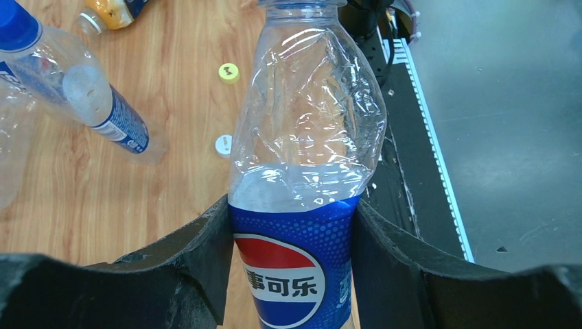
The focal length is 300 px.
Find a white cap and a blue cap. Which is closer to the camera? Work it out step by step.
White cap: pixel (223, 144), depth ≈ 40.1 cm
Blue cap: pixel (18, 24), depth ≈ 18.8 cm
Comparison: 18.8 < 40.1
Closer to the camera: blue cap
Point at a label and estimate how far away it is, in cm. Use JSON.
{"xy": [124, 129], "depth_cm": 29.3}
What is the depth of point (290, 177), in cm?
11.2
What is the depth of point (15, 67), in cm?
20.8
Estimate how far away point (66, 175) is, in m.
0.39
